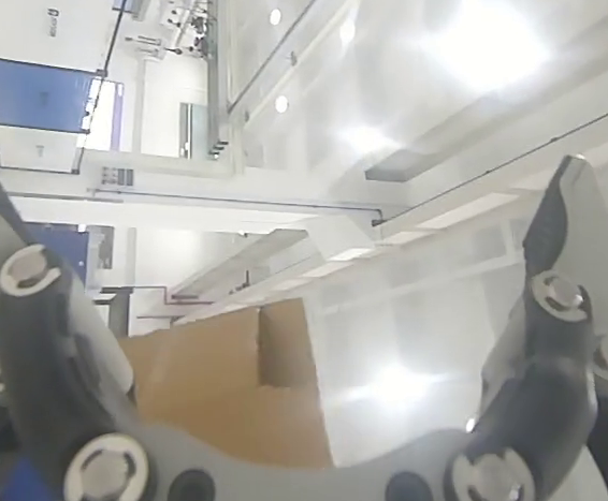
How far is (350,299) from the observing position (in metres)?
7.342

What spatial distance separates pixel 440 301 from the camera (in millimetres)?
6349

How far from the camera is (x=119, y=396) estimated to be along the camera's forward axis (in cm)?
8.2

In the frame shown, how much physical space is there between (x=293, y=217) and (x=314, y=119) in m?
1.315

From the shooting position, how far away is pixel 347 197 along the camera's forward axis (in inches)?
260.03

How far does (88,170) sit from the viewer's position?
6.064 m

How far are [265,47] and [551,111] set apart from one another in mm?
3558

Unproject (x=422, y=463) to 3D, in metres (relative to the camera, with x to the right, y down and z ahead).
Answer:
(0.015, 0.026, 0.069)

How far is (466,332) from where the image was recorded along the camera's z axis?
6.088 meters

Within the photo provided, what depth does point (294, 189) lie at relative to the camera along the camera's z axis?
6.577m

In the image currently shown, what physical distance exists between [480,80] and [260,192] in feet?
9.549

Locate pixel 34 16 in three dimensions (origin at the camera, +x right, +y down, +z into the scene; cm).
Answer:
(-213.3, -180.7, 373.0)

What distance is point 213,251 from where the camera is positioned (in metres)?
8.112

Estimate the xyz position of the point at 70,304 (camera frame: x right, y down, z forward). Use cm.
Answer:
(-3.7, 0.8, 8.3)

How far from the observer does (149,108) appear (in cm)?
674.1

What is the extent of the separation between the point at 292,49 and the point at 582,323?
6.608m

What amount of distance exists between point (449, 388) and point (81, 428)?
6.522m

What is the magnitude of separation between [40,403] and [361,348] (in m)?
7.224
